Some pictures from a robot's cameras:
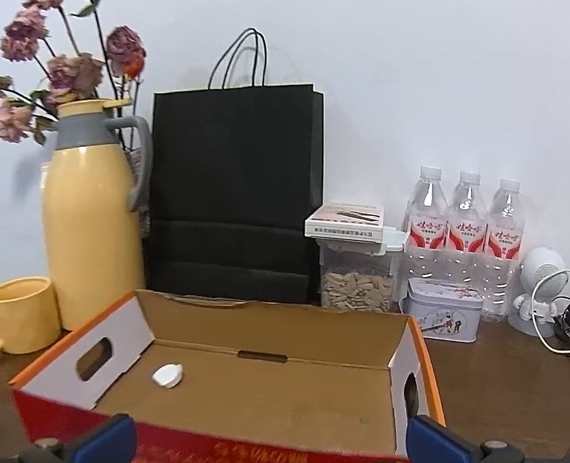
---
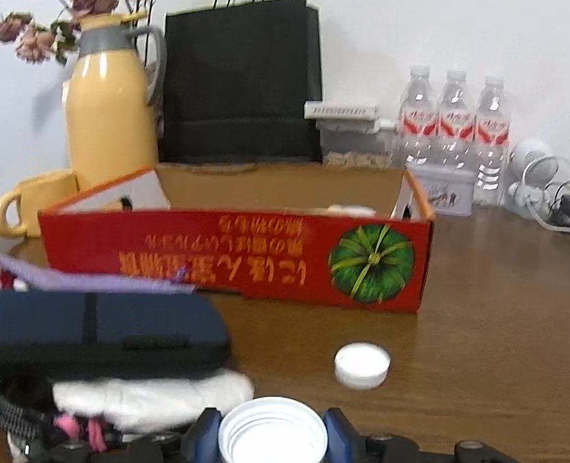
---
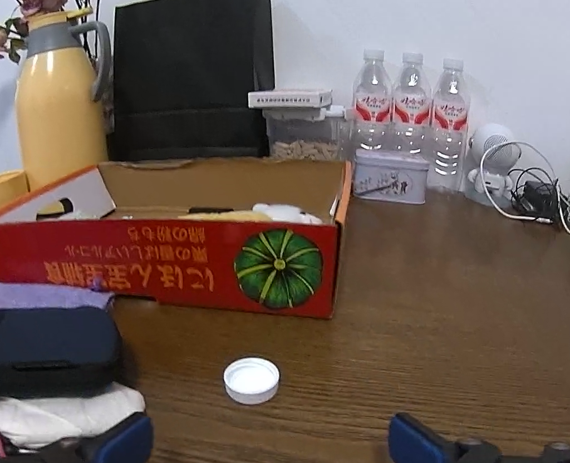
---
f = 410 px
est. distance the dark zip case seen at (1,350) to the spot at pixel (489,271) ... 398 millimetres
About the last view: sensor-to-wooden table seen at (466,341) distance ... 260 millimetres
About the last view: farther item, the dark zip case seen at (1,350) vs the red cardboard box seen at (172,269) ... the red cardboard box
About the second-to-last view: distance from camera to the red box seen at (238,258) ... 298 millimetres
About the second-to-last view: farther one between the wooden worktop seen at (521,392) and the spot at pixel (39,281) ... the spot at pixel (39,281)
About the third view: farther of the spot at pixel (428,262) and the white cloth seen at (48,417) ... the spot at pixel (428,262)
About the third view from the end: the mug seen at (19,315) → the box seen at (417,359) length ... 460 millimetres
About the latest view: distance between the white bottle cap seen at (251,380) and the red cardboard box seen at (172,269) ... 112 millimetres
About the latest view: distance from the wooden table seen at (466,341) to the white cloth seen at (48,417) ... 260 millimetres
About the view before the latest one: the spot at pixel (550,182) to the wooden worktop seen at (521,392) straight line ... 528 millimetres
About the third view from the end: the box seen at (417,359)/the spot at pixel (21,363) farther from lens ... the spot at pixel (21,363)
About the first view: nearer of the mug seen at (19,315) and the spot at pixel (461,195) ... the mug seen at (19,315)
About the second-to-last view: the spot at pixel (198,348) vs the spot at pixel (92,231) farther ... the spot at pixel (92,231)
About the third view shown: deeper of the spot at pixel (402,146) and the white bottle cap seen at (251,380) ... the spot at pixel (402,146)
